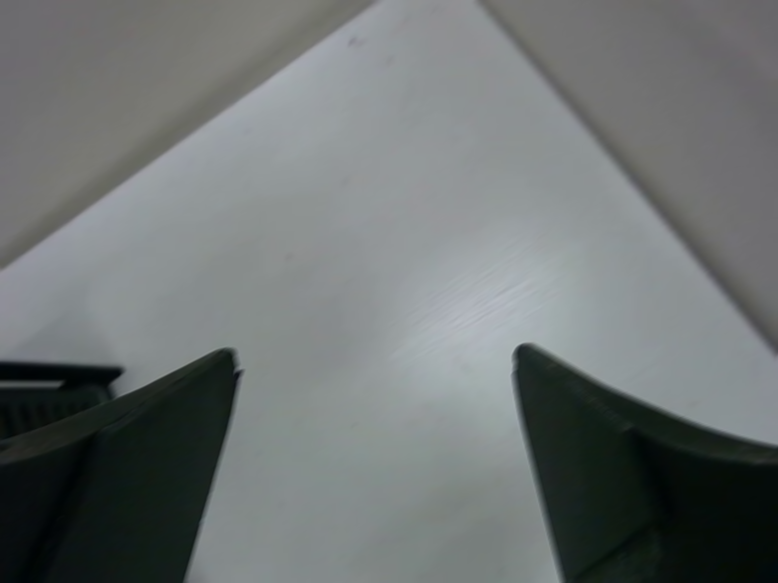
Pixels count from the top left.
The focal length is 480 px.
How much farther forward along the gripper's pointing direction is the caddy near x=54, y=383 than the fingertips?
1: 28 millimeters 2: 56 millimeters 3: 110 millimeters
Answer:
3
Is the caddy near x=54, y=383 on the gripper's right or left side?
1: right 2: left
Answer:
2
